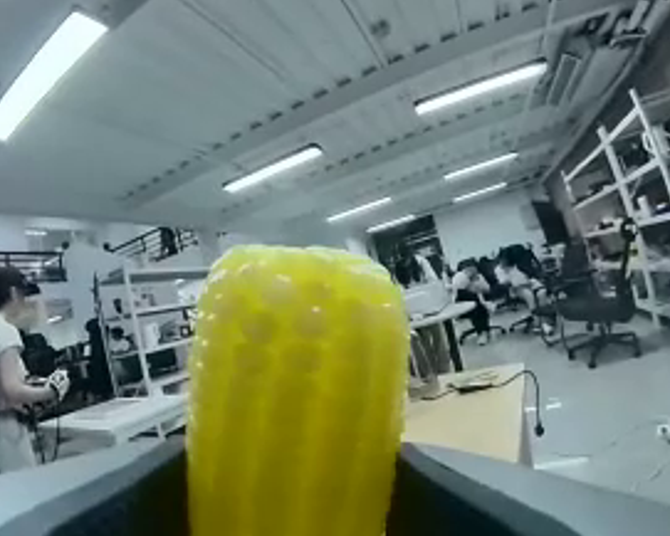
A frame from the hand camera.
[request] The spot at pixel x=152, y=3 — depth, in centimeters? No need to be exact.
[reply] I'd estimate 140 centimeters.
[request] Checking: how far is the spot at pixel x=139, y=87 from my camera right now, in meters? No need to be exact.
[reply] About 2.26 meters.
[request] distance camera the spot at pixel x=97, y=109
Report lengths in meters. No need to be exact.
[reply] Maybe 2.31 meters.
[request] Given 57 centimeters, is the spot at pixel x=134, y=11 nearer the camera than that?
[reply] no
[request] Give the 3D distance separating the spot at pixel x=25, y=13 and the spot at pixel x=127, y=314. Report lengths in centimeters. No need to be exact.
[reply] About 292 centimeters, straight-line.
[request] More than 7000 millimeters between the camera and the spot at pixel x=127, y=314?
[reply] no
